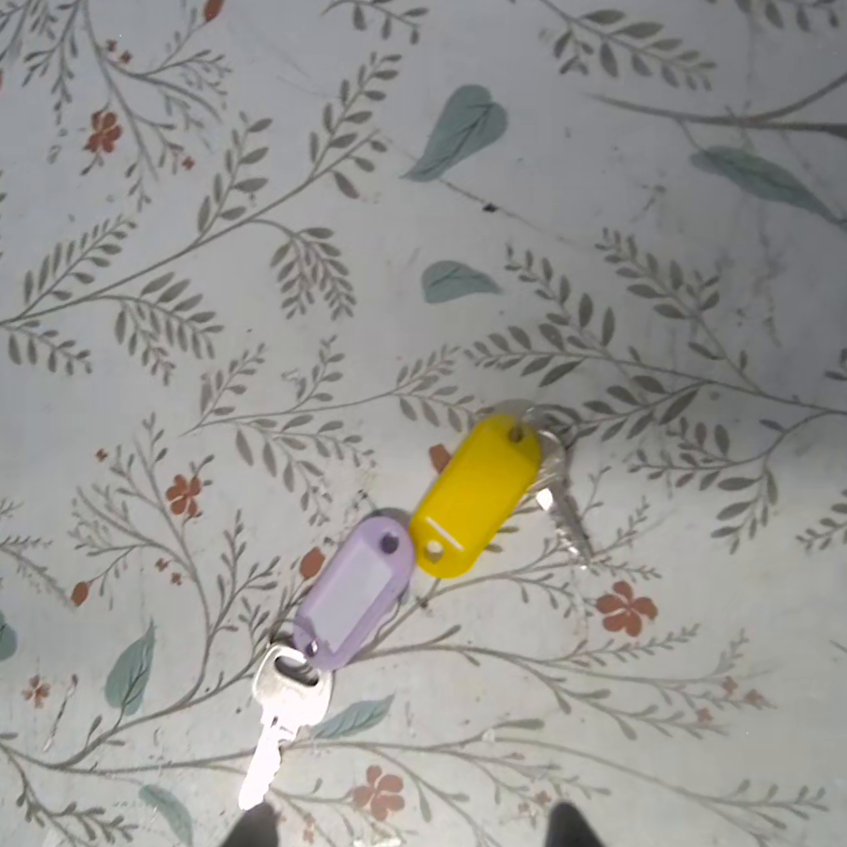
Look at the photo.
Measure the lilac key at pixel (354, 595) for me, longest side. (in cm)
4.8 cm
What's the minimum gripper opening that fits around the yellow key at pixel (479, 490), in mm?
22 mm
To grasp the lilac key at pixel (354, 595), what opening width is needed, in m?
0.024 m
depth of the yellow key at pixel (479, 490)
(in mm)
175 mm
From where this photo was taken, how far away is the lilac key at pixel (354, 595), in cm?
18.6 cm
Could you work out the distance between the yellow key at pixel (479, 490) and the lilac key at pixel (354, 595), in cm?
4.7 cm
